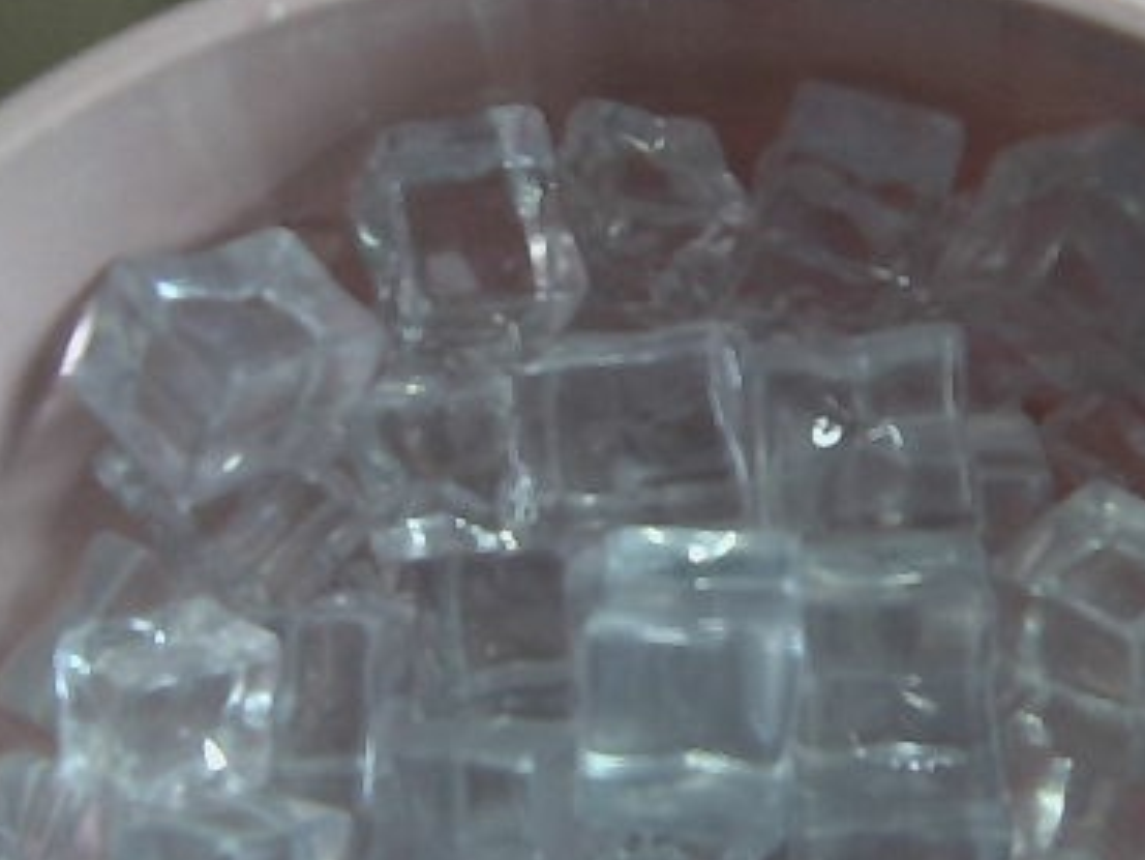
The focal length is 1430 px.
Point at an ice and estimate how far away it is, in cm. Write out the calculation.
Pixel: (221, 358)
Edge pixels: (126, 261), (323, 458)
Apparent span = √((323 − 126)² + (458 − 261)²) = 279 px
Physical span ≈ 3.0 cm
Distance from the camera = focal length × physical span / apparent span = 1430 × 3.0 / 279 = 15.4 cm
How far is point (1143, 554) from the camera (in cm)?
15.9
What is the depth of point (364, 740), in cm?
16.5
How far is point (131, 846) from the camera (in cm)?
16.0
